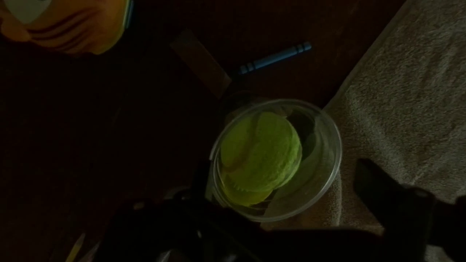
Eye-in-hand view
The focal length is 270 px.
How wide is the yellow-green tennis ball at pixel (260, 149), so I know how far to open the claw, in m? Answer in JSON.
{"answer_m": 0.057}
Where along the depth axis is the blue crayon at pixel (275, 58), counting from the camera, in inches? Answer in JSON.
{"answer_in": 10.3}
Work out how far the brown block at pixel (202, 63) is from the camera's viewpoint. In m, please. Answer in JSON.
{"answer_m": 0.234}
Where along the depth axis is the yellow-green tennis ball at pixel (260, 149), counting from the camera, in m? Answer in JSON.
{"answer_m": 0.184}
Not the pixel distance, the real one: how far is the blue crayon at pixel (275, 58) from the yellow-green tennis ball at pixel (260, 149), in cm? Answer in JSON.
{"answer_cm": 11.6}
